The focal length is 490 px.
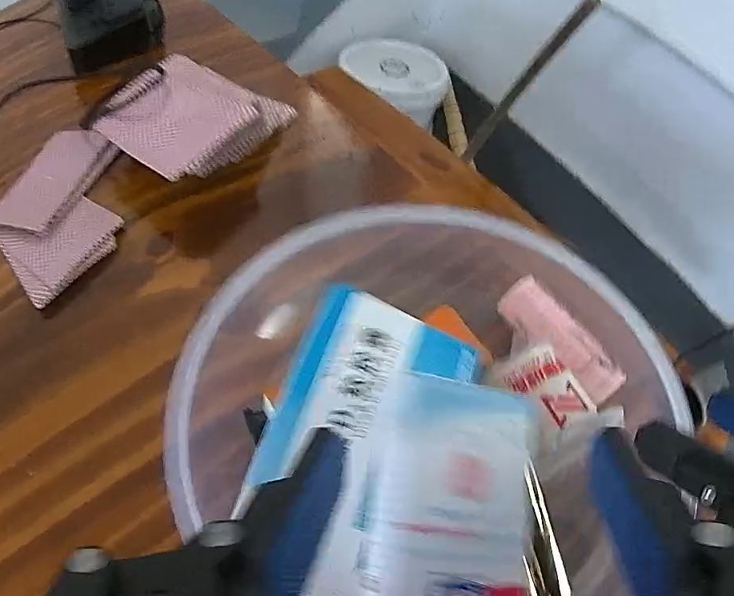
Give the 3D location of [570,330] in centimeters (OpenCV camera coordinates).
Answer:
(9.6, 1.5, 22.0)

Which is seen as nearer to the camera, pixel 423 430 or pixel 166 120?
pixel 423 430

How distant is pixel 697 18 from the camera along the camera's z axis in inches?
26.69

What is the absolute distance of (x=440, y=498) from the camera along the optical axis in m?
0.15

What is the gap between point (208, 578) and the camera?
0.07m

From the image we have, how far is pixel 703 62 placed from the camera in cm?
71.4

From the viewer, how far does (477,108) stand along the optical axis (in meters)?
1.28

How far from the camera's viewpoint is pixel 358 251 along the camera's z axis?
0.24 metres

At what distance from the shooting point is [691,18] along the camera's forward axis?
0.69m

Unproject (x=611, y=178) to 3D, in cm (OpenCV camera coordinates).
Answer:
(57.7, -29.6, 104.8)

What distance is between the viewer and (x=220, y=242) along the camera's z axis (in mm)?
264

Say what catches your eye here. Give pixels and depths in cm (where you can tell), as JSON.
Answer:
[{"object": "clear bowl", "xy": [207, 337]}, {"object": "worktop", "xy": [31, 377]}, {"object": "white box", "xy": [447, 481], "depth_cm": 15.2}]

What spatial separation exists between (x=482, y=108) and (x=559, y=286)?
1180mm

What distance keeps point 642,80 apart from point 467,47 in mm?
545

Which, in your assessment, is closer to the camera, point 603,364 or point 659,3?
point 603,364

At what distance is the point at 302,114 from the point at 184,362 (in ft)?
0.71

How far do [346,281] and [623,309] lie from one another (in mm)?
139

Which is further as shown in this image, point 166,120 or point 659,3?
point 659,3
